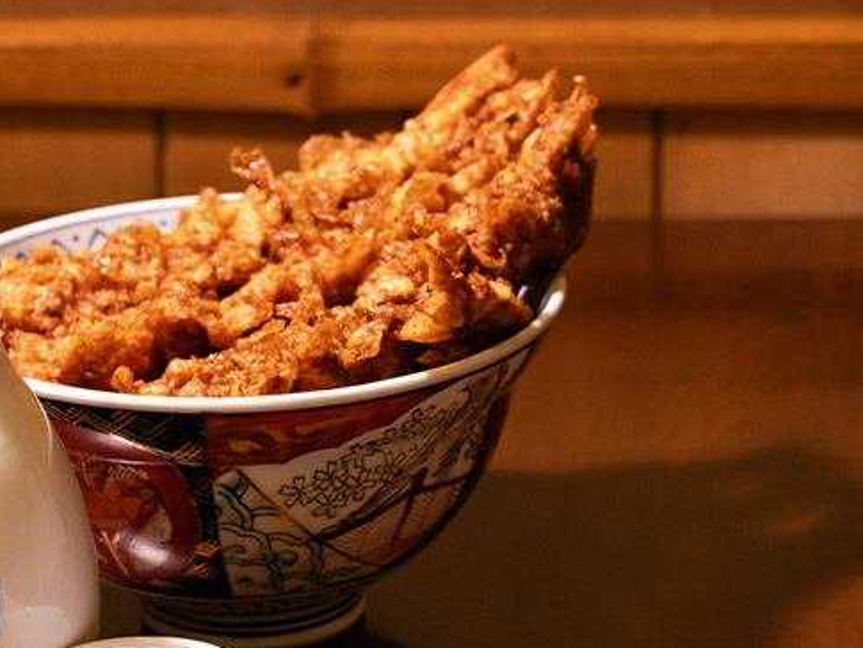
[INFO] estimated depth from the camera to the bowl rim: 61 centimeters
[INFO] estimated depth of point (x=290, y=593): 66 centimeters
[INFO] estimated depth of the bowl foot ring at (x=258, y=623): 68 centimeters
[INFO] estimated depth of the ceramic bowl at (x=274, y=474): 63 centimeters
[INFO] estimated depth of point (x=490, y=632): 69 centimeters
